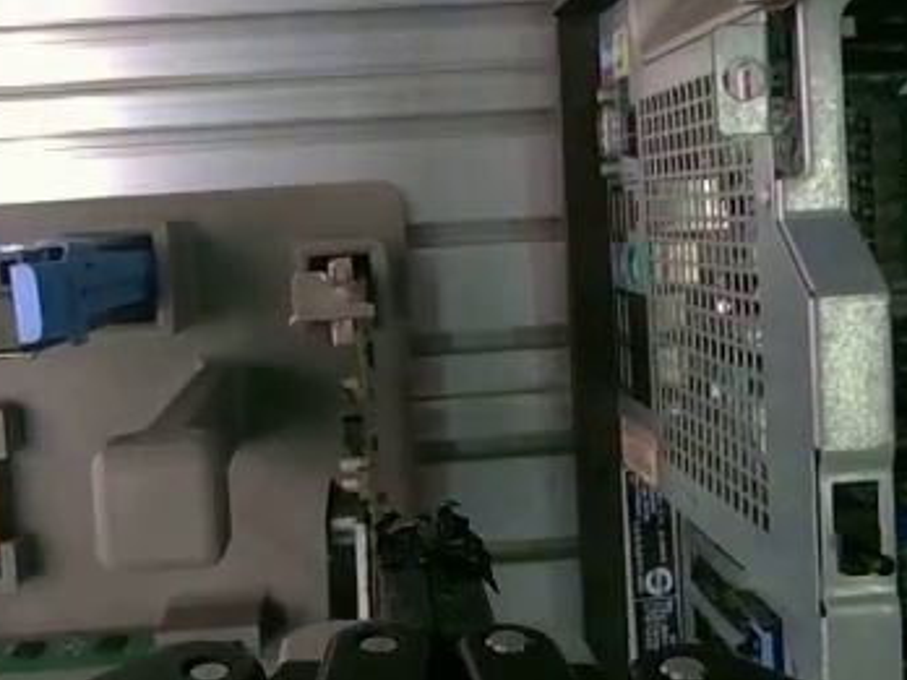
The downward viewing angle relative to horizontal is 81 degrees.
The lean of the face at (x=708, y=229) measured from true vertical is 1 degree.
